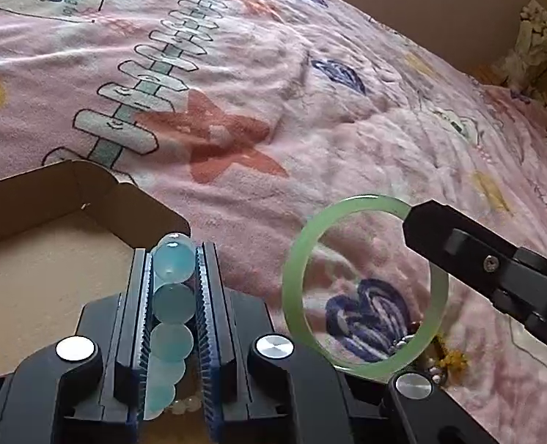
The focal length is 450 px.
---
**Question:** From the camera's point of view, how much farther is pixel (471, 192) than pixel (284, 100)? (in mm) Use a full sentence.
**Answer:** The front-to-back separation from pixel (284, 100) back to pixel (471, 192) is 114 millimetres.

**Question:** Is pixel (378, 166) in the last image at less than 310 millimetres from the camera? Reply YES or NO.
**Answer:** NO

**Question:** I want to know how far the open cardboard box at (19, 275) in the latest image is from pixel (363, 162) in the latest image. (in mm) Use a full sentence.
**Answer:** The distance of the open cardboard box at (19, 275) in the latest image from pixel (363, 162) in the latest image is about 480 millimetres.

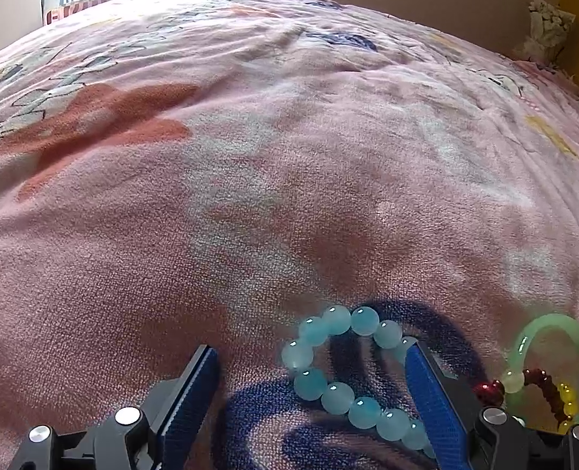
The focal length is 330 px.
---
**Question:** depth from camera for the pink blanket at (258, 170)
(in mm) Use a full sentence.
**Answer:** In camera coordinates, the pink blanket at (258, 170) has a depth of 171 millimetres.

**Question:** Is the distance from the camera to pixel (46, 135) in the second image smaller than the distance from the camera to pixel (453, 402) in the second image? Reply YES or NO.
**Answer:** NO

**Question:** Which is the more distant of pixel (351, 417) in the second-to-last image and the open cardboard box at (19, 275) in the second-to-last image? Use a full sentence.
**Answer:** Of pixel (351, 417) in the second-to-last image and the open cardboard box at (19, 275) in the second-to-last image, the one sitting further away is the open cardboard box at (19, 275) in the second-to-last image.

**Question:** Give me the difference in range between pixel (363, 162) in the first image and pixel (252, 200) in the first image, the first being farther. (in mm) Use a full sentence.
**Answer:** Relative to the camera, pixel (363, 162) in the first image is deeper than pixel (252, 200) in the first image by 188 millimetres.

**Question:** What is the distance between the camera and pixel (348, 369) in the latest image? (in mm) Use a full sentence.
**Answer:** Pixel (348, 369) in the latest image sits 112 millimetres from the camera.

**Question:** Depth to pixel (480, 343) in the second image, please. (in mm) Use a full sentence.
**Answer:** Pixel (480, 343) in the second image sits 123 millimetres from the camera.

